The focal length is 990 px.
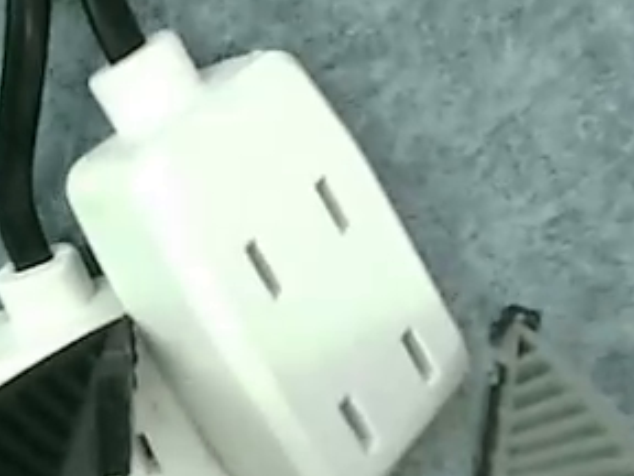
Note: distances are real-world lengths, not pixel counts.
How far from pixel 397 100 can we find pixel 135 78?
0.037m

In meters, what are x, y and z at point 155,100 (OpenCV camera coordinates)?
(-0.017, -0.015, 0.103)

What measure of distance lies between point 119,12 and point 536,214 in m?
0.062

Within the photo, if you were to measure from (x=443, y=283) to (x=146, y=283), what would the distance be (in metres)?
0.048

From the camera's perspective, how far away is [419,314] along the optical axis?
0.392 feet

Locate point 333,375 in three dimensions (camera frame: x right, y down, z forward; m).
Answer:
(0.002, 0.015, 0.110)

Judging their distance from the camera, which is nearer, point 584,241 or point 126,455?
point 126,455

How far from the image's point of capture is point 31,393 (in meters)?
0.107

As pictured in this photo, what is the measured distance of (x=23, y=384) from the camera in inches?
4.23

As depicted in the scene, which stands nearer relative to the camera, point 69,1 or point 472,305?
point 69,1

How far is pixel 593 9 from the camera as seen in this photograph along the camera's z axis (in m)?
0.123

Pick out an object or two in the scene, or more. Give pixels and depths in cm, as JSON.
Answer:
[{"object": "white two-socket outlet block", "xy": [265, 303], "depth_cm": 10.6}]

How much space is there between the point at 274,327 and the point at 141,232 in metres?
0.017

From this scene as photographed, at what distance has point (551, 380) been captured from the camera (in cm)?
11.5

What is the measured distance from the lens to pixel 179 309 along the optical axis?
0.108 m

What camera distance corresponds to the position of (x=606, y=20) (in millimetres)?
124

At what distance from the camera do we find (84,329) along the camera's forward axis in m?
0.121

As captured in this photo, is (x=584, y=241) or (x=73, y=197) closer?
(x=73, y=197)
